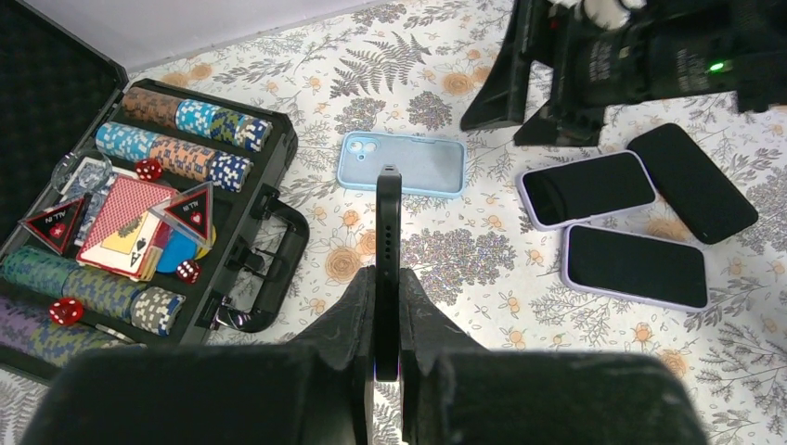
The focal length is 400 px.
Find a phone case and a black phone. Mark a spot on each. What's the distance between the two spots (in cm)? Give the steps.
Phone case: at (427, 158), depth ~ 48.9 cm
Black phone: at (709, 203), depth ~ 45.4 cm
Offset across the image ~ 32.7 cm
Depth offset = 48.9 - 45.4 = 3.5 cm
Total distance = sqrt(offset across the image**2 + depth offset**2) = sqrt(32.7**2 + 3.5**2) = 32.9 cm
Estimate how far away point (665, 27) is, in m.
0.259
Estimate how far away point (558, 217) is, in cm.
44.9
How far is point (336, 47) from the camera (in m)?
0.563
